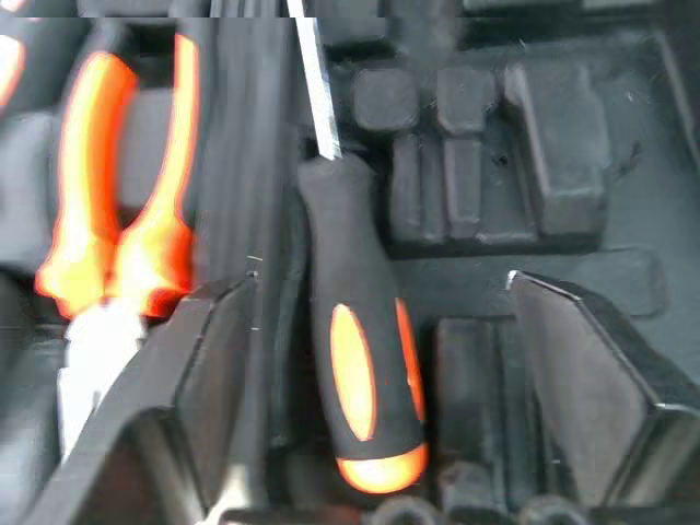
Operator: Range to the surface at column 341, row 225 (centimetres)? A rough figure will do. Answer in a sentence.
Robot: Measured from the camera, the surface at column 341, row 225 is 11 cm away.
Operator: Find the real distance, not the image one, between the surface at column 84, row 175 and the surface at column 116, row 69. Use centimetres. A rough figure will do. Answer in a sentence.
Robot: The straight-line distance between the surface at column 84, row 175 and the surface at column 116, row 69 is 4 cm.
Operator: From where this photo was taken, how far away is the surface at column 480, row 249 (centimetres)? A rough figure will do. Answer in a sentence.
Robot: In camera coordinates, the surface at column 480, row 249 has a depth of 11 cm.
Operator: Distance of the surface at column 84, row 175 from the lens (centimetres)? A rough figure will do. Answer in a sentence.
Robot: The camera sees the surface at column 84, row 175 at a depth of 12 cm.
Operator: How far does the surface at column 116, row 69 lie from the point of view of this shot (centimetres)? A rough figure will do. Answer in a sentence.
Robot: Relative to the camera, the surface at column 116, row 69 sits at a depth of 14 cm.
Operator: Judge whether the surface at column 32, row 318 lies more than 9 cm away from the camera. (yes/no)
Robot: yes
